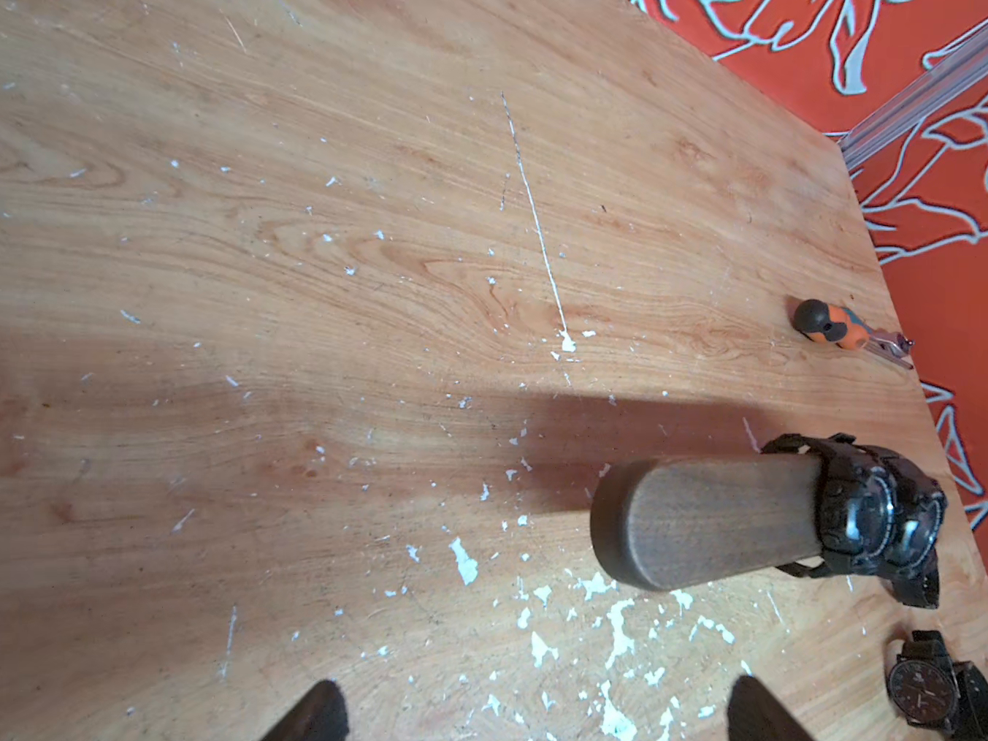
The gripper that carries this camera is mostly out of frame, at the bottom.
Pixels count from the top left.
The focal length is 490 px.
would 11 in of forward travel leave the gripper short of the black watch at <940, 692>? no
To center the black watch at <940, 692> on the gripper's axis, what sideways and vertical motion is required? 11.6 in right, then 9.3 in down
